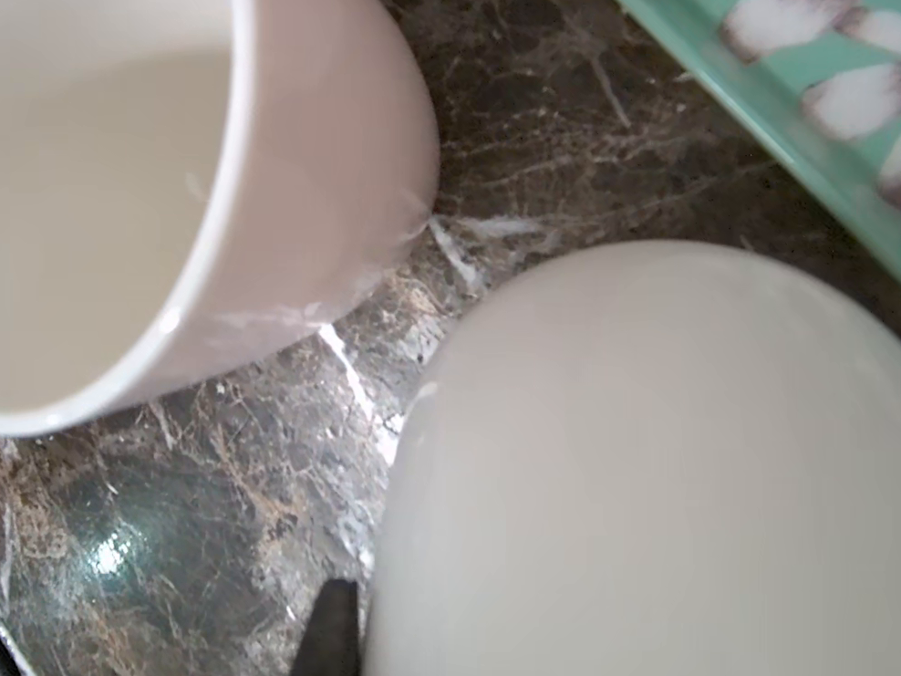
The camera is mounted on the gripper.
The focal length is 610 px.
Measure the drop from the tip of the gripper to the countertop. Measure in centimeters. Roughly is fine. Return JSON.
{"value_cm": 7}
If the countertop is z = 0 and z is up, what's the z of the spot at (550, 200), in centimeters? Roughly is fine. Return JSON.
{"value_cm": 0}
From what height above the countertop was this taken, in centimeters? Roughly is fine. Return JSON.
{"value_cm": 15}
